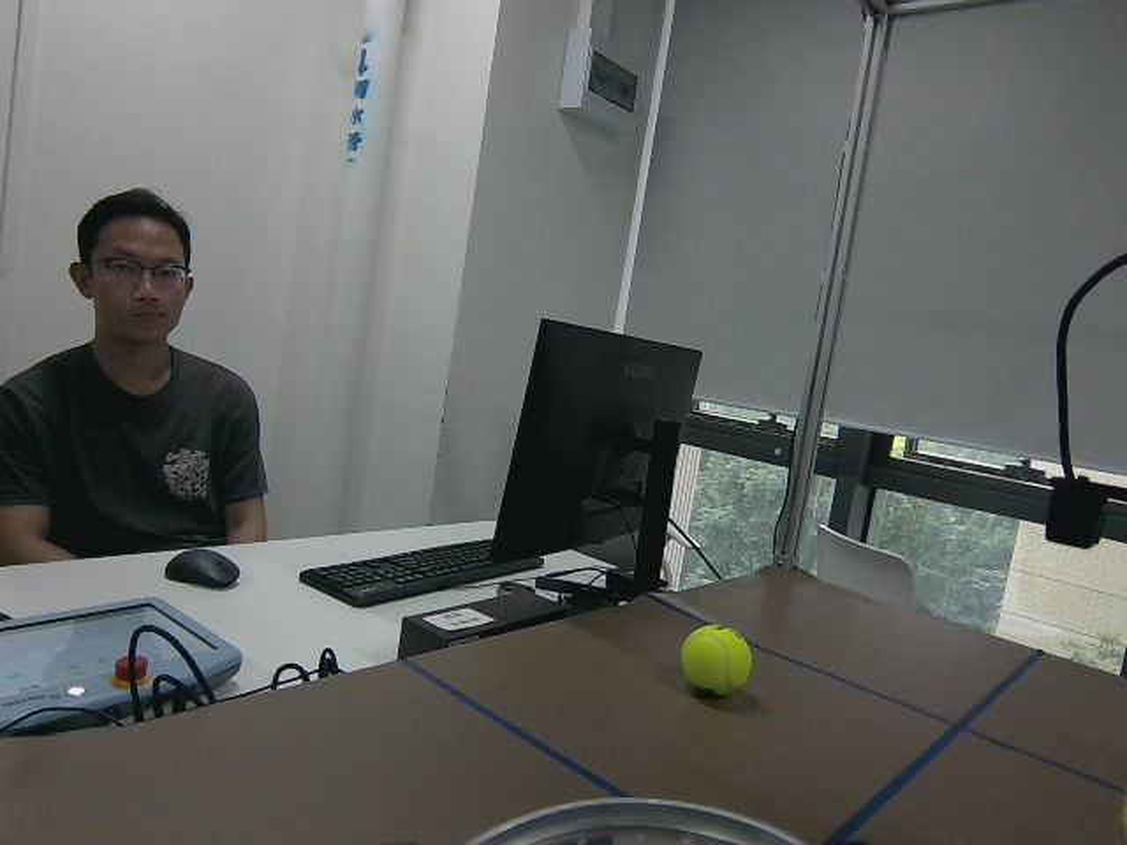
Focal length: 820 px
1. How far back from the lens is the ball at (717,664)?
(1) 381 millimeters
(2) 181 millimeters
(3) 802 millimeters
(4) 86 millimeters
(3)
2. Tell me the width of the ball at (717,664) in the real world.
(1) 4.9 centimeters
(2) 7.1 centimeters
(2)
